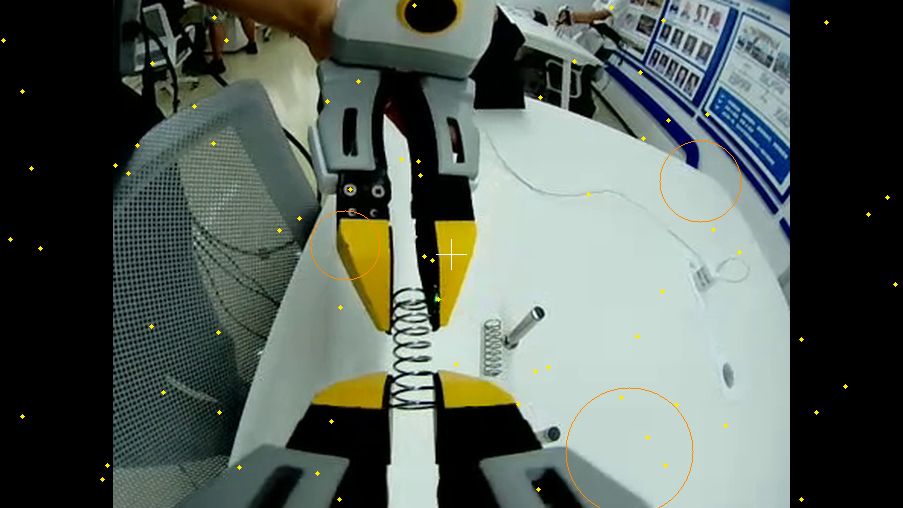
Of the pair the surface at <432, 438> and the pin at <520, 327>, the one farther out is the pin at <520, 327>.
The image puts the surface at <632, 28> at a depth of 2752 mm.
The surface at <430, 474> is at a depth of 200 mm.
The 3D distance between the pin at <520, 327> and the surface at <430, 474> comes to 139 mm.
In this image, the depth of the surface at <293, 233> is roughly 324 mm.
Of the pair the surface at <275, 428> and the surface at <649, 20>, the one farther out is the surface at <649, 20>.
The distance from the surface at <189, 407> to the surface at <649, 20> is 4319 mm.
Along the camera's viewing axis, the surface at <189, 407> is 176 mm out.
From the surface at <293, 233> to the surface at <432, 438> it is 254 mm.
